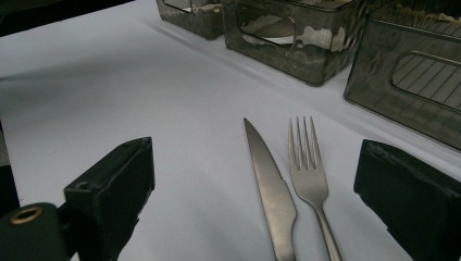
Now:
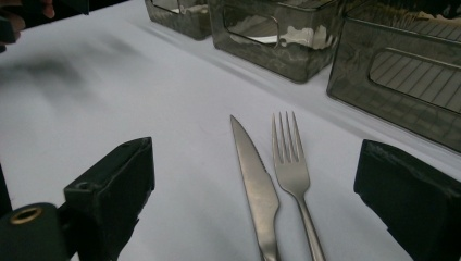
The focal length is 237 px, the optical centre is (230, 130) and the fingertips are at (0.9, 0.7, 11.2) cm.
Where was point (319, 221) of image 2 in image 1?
[340, 234]
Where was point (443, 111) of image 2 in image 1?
out of view
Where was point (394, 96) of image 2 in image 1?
[416, 101]
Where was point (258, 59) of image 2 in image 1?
[272, 60]
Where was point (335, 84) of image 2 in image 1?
[353, 87]
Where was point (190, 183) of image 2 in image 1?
[202, 188]
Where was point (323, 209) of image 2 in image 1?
[343, 220]
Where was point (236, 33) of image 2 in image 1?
[249, 33]
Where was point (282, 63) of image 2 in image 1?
[297, 65]
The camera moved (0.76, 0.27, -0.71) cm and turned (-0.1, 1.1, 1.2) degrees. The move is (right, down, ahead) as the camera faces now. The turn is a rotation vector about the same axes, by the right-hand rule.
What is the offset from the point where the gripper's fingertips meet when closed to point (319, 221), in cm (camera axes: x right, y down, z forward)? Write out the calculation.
In image 1: (340, 234)
Lens distortion: small
Corrected for the turn = (340, 234) rotated by (0.1, -1.1, -1.2) degrees = (337, 230)
Disparity in x = 337 - 319 = 18 px
Pixels from centre = 337 - 230 = 107 px
Depth = (focal length · move right - pixels from centre · move ahead) / disparity = (237 · 0.76 - 107 · (-0.71)) / 18 = (180.12 - (-75.97)) / 18 = 256.09 / 18 = 14.2 cm
Right of the camera = (x - centre x) · depth / focal length = (319 - 230) · 14.2 / 237 = 5.3 cm
Down from the camera = (y - centre y) · depth / focal length = (221 - 130) · 14.2 / 237 = 5.5 cm
From the fingertips = (right, down, depth) - fingertips = (5.3, 5.5, 14.2) - (0.9, 0.7, 11.2) = (4.4, 4.8, 3.0) cm
Would closing now pinch that exact spot? no
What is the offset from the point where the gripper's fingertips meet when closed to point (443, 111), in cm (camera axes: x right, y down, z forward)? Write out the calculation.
In image 1: out of view, so can't triangulate
Depth ≈ 16.7 cm
Right of the camera = (x - centre x) · depth / focal length = (443 - 230) · 16.7 / 237 = 15.0 cm
Down from the camera = (y - centre y) · depth / focal length = (111 - 130) · 16.7 / 237 = -1.3 cm
From the fingertips = (right, down, depth) - fingertips = (15.0, -1.3, 16.7) - (0.9, 0.7, 11.2) = (14.1, -2.0, 5.5) cm
Would closing now pinch that exact spot? no
